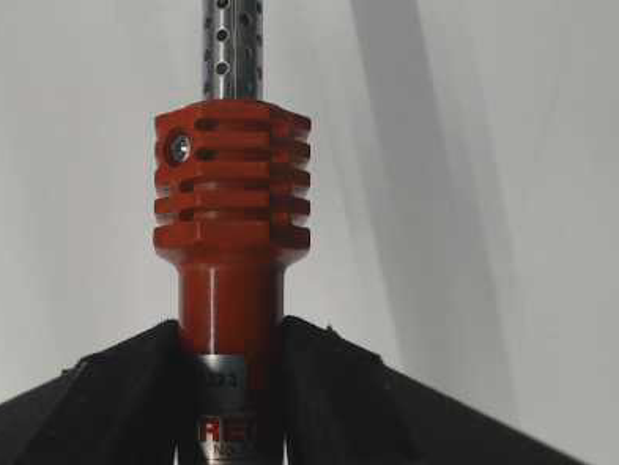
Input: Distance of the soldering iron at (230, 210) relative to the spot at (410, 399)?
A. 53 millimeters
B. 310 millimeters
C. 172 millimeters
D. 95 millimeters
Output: A. 53 millimeters
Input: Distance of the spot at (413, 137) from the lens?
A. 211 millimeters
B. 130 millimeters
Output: A. 211 millimeters
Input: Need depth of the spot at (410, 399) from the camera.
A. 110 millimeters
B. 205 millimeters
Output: A. 110 millimeters
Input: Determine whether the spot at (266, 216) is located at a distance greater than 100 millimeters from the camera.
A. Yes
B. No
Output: A. Yes
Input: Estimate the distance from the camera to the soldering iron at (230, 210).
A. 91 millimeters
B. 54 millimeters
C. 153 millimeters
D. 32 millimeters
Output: C. 153 millimeters
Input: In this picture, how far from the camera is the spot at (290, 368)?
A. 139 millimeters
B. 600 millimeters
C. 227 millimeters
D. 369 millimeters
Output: A. 139 millimeters
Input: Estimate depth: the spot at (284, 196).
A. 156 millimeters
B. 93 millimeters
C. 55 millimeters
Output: A. 156 millimeters
